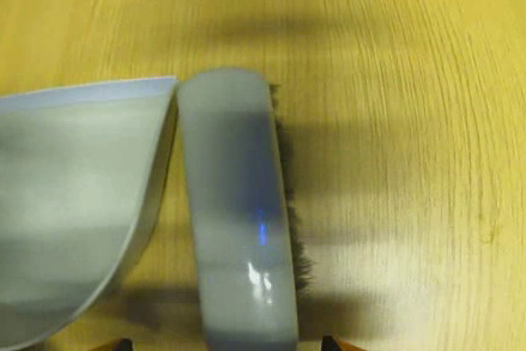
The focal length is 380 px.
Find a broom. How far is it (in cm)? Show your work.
Pixel: (235, 221)
Endpoints: (202, 326), (297, 315)
Size in the image = sqrt((297 - 202)**2 + (326 - 315)**2) = 96 px
Physical size ~ 3.9 cm
Distance = focal length * physical size / size in the image = 380 * 3.9 / 96 = 15.4 cm
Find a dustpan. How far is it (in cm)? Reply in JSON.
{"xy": [25, 210], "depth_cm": 21.3}
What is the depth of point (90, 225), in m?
0.204
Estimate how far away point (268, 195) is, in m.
0.152
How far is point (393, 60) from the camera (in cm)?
18.2
